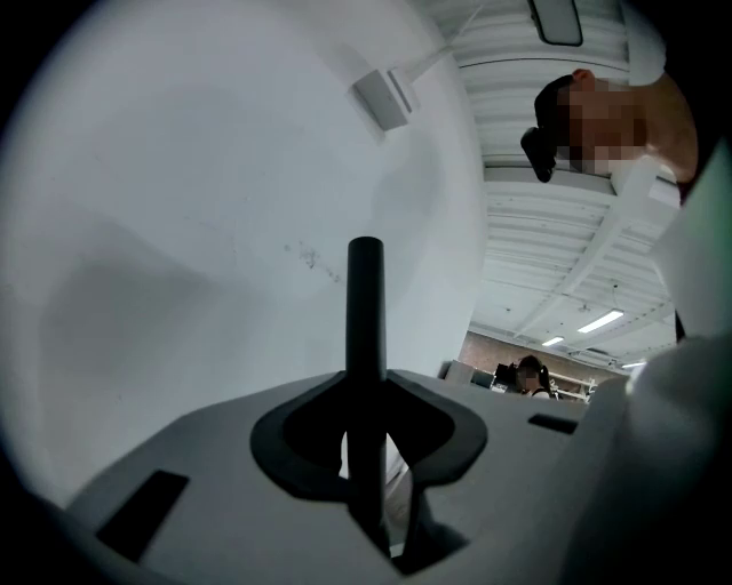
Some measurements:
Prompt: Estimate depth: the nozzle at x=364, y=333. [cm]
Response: ~8.6 centimetres

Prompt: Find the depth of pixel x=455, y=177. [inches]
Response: ~20.1 inches

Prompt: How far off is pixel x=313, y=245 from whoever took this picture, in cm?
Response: ~17.4 centimetres

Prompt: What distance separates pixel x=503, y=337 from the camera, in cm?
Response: ~515.4 centimetres

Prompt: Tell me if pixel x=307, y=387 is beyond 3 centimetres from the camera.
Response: yes

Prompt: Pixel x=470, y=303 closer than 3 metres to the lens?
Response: yes

